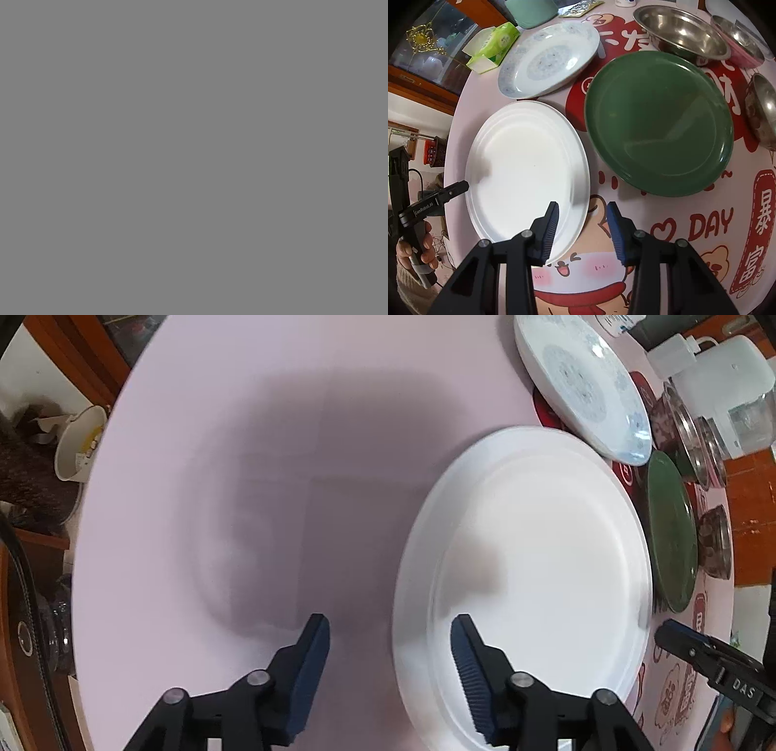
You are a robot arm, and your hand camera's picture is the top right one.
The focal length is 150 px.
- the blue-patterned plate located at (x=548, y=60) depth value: 19.5 centimeters
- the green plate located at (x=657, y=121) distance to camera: 14.0 centimeters
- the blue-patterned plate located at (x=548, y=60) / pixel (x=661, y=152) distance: 22.0 centimeters
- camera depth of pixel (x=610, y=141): 14.8 centimeters
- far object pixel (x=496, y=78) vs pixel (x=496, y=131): pixel (x=496, y=78)
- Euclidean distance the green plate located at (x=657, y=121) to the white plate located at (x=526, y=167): 16.6 centimeters
